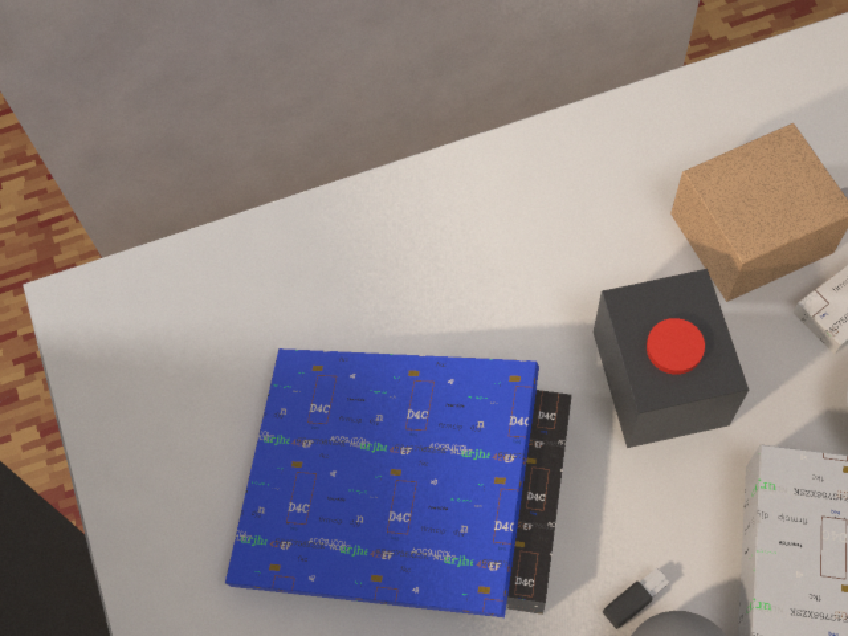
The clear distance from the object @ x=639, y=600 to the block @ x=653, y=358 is 8.1 cm.
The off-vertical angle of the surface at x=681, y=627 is 53 degrees.
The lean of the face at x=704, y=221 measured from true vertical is 0 degrees.
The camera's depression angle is 66 degrees.
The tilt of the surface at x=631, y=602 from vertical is 89 degrees.
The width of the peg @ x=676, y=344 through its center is 3.4 cm.
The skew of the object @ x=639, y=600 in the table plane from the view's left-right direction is 38 degrees.
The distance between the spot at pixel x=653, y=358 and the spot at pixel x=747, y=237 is 11.2 cm.
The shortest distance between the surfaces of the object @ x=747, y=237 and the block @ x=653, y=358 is 2.4 cm.
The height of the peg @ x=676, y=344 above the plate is 0.6 cm.
